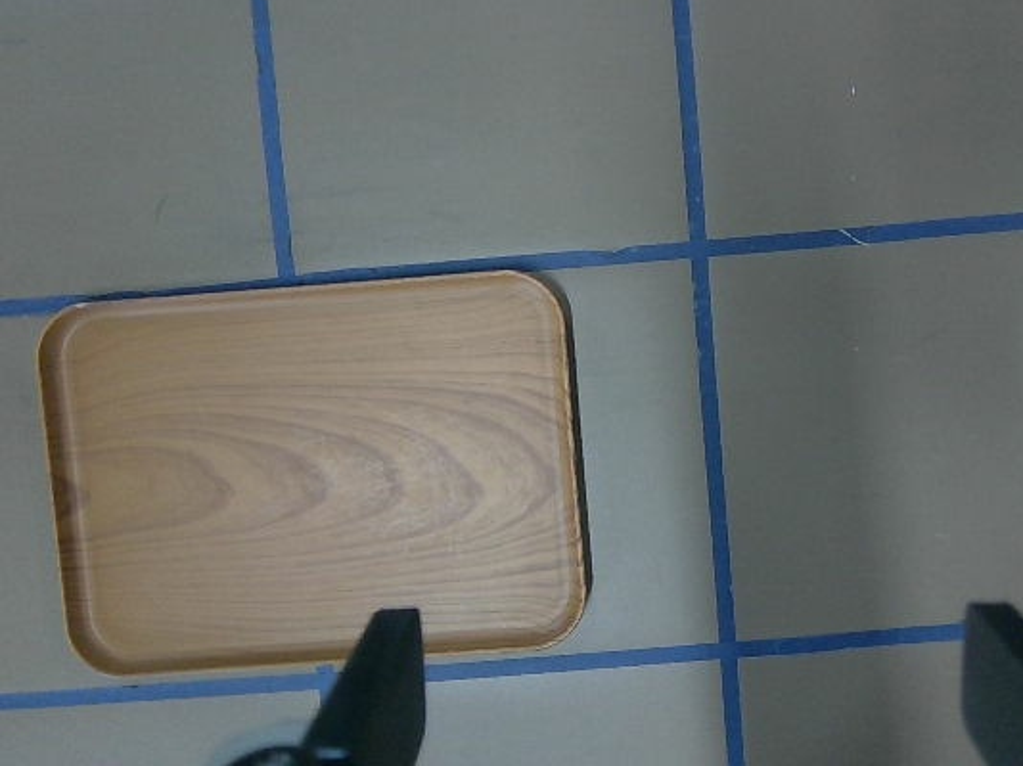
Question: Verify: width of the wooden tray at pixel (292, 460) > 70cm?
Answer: nope

